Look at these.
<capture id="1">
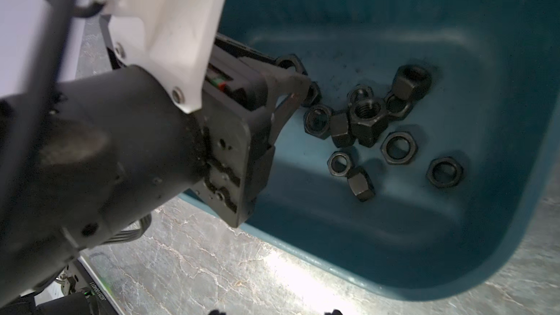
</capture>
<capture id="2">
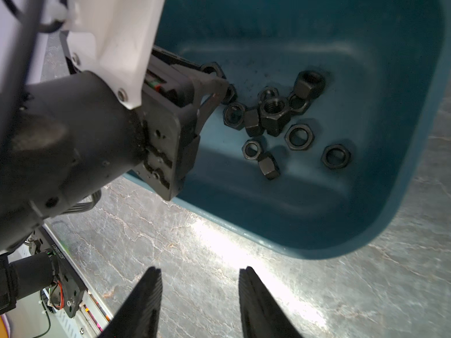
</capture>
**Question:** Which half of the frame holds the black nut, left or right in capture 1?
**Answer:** Right

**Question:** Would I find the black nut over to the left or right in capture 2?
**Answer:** Right

